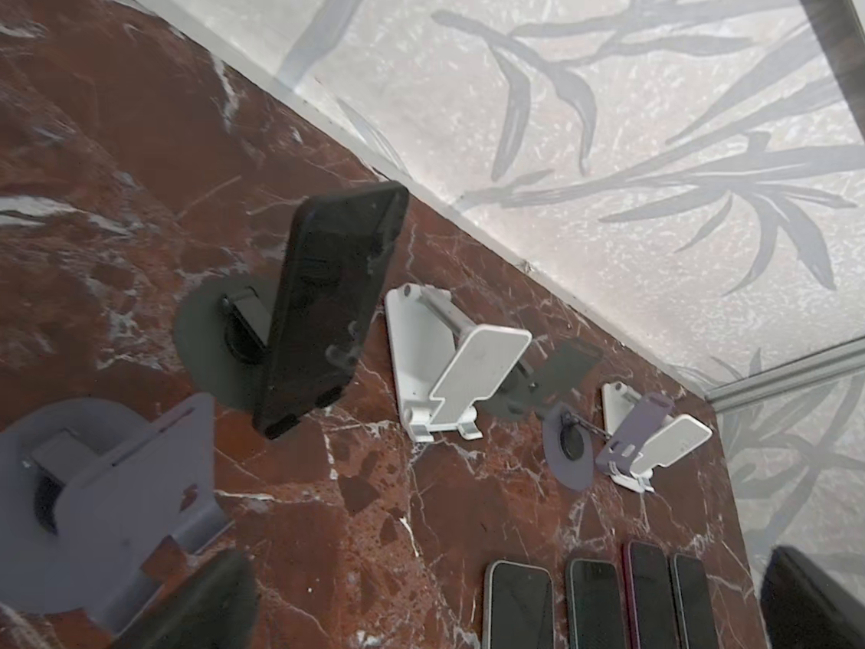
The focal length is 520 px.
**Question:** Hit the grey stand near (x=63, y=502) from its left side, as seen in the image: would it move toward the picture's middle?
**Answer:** yes

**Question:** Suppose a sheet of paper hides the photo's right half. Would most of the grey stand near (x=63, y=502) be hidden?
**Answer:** no

